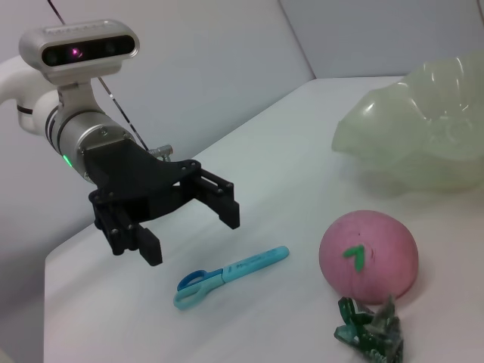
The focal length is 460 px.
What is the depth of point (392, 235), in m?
0.313
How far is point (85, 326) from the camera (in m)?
0.506
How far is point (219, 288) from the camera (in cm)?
44.3
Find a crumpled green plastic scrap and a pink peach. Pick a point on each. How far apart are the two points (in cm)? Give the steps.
Crumpled green plastic scrap: at (370, 330), depth ≈ 28.4 cm
Pink peach: at (368, 256), depth ≈ 31.1 cm
Gap in the image plane ≈ 4.1 cm
Depth gap = 31.1 - 28.4 = 2.7 cm
Distance = √(gap in the image plane² + depth gap²) = √(4.1² + 2.7²) = 4.9 cm
